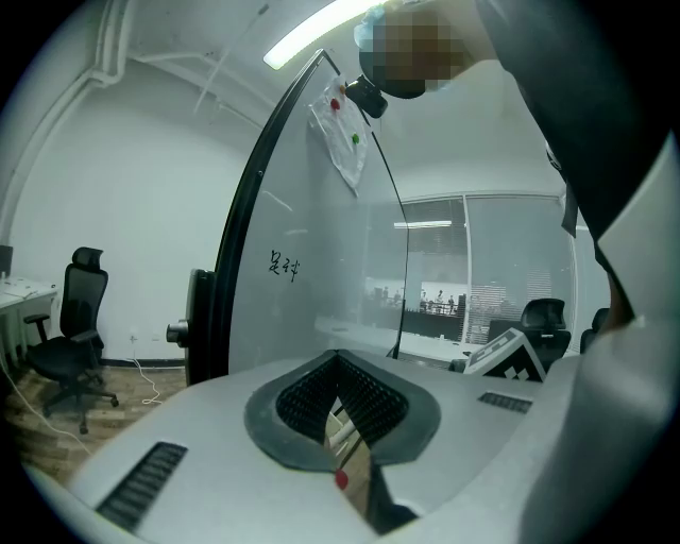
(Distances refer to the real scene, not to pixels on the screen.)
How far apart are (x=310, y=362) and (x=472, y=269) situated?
188.7cm

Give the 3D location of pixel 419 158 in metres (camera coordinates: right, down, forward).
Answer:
(1.094, -1.535, 1.764)

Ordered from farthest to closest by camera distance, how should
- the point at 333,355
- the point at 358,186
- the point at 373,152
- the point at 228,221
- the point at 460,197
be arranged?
the point at 460,197 → the point at 373,152 → the point at 358,186 → the point at 228,221 → the point at 333,355

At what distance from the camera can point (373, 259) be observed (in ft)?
1.55

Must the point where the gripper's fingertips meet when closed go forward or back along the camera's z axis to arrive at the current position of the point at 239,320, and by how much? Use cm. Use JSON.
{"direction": "forward", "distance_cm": 3.6}

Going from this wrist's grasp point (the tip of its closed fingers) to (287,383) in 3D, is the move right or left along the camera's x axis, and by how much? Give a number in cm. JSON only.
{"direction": "left", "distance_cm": 3.2}

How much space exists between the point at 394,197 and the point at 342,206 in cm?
50.6

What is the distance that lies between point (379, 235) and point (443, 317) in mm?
1478

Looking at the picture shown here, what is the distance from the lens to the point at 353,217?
1.106 ft

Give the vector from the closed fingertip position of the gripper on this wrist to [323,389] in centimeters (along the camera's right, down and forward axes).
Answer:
(-1.7, 1.7, -2.6)

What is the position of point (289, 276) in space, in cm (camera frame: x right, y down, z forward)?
(-6.3, 0.6, 20.2)

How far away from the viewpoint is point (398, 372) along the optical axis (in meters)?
0.07

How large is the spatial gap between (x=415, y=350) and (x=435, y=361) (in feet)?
0.79

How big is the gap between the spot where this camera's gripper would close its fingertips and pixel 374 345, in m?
0.55

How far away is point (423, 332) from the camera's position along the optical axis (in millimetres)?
1552

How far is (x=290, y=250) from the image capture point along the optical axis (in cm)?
20.0

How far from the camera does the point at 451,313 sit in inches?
56.29

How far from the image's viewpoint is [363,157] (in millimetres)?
358

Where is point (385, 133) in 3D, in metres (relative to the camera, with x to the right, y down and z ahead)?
(0.736, -2.180, 1.992)

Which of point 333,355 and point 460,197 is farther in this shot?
point 460,197

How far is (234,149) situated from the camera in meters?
1.39

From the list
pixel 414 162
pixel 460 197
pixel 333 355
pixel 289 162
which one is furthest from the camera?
pixel 414 162

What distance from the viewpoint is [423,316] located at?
1578 millimetres

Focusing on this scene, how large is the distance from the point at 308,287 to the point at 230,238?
13.1 cm

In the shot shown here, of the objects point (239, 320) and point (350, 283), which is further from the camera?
point (350, 283)

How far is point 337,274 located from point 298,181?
175mm

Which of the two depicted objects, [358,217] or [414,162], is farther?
[414,162]
